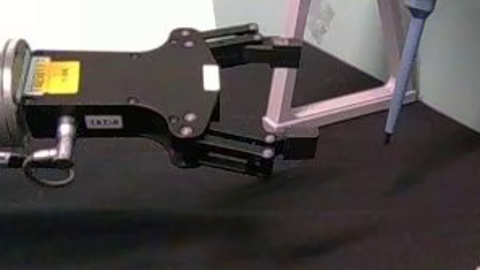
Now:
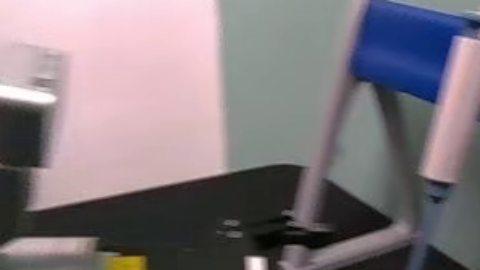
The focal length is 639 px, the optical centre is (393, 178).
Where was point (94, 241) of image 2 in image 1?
[25, 43]
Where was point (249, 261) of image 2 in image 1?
[206, 70]
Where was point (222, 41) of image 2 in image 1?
out of view
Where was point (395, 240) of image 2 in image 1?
[383, 97]
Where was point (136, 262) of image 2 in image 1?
[72, 67]
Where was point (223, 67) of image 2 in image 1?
out of view
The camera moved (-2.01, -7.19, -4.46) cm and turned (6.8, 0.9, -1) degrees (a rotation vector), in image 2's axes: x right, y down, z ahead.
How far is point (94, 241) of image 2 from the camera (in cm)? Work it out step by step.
In image 1: (25, 43)
Lens distortion: small
Without the rotation = (25, 43) rotated by (-6.8, -0.9, 1) degrees = (20, 113)
Disparity in y = 113 − 241 = -128 px
Pixels from centre = 113 − 178 = -65 px
Depth = (focal length × move down − pixels from centre × move ahead) ÷ disparity = (639 × (-7.19) − (-65) × (-4.46)) ÷ (-128) = (-4594.41 − 289.9) ÷ (-128) = -4884.31 ÷ (-128) = 38.2 cm
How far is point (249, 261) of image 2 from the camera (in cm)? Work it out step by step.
In image 1: (206, 70)
Lens distortion: small
Without the rotation = (206, 70) rotated by (-6.8, -0.9, 1) degrees = (199, 143)
Disparity in y = 143 − 261 = -118 px
Pixels from centre = 143 − 178 = -35 px
Depth = (focal length × move down − pixels from centre × move ahead) ÷ disparity = (639 × (-7.19) − (-35) × (-4.46)) ÷ (-118) = (-4594.41 − 156.1) ÷ (-118) = -4750.51 ÷ (-118) = 40.3 cm
